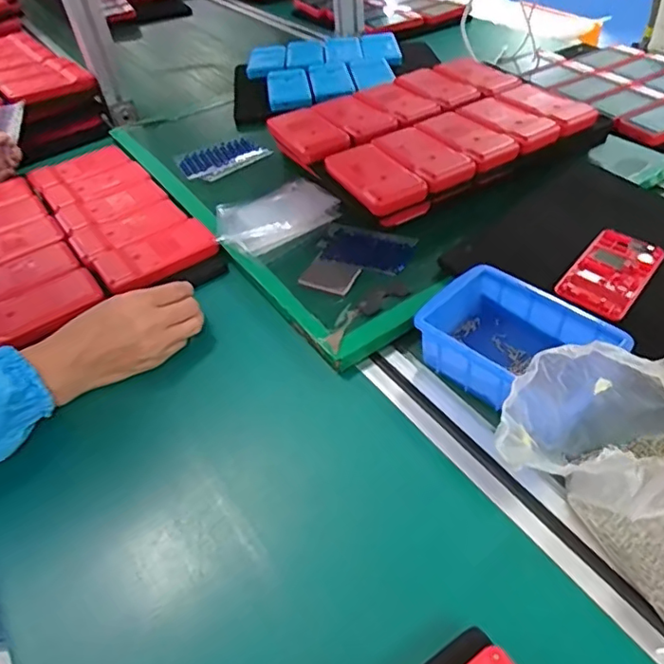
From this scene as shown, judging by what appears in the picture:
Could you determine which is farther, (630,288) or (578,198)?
(578,198)

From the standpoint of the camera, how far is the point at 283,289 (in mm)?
544

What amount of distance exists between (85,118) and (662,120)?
2.717ft

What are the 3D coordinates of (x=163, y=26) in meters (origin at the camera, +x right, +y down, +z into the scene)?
(-0.398, -0.728, 1.337)

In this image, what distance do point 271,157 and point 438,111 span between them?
0.763 feet

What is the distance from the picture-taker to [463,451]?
1.444 ft

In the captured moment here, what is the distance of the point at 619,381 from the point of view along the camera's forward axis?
1.188 feet

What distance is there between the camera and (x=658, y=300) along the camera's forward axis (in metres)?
0.479

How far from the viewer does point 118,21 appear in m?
1.280

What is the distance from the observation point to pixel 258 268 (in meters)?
0.577

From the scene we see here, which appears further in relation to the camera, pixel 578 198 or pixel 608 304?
pixel 578 198

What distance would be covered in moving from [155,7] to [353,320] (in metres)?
1.260

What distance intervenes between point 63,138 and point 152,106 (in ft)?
0.540

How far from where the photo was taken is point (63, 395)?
494 mm

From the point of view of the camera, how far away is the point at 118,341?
1.585 feet

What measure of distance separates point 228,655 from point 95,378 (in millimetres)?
515

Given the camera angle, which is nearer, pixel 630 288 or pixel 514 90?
pixel 630 288

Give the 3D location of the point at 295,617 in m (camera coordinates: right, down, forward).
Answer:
(-0.050, 0.400, 0.808)

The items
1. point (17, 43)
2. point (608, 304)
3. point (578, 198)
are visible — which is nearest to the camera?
point (608, 304)

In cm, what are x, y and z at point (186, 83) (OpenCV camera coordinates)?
(-26.4, -45.2, 102.5)

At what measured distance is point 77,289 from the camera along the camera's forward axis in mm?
577

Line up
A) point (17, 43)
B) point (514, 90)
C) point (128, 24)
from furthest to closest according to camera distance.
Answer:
1. point (128, 24)
2. point (17, 43)
3. point (514, 90)

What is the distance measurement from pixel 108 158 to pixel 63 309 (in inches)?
11.76
